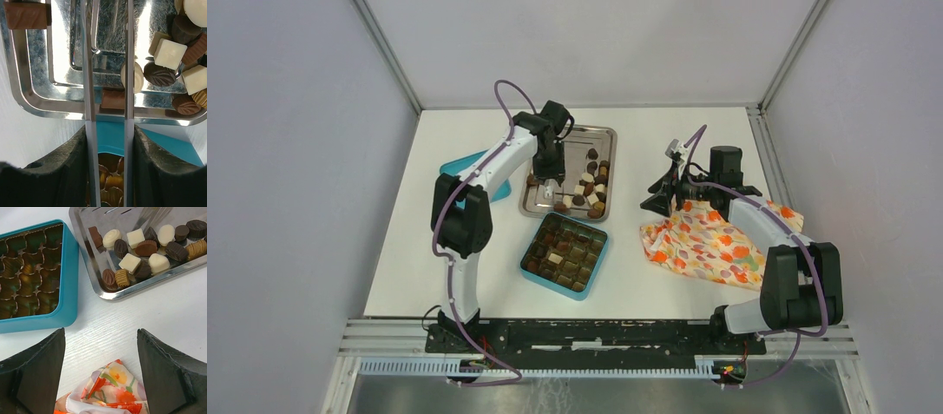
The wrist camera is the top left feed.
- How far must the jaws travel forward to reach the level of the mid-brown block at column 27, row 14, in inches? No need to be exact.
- It's 3 in.
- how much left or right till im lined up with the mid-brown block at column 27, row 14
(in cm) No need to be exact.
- 7 cm to the left.
